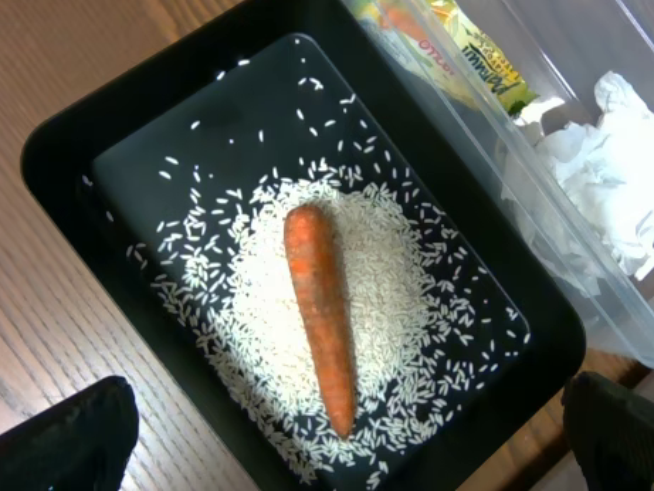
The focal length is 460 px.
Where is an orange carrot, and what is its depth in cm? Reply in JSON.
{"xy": [321, 314], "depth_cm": 24.7}
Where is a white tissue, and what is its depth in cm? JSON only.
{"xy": [613, 172], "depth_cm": 28.0}
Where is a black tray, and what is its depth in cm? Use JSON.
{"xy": [58, 165], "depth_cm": 24.0}
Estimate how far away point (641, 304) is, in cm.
20.4
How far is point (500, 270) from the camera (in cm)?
28.4
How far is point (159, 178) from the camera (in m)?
0.27
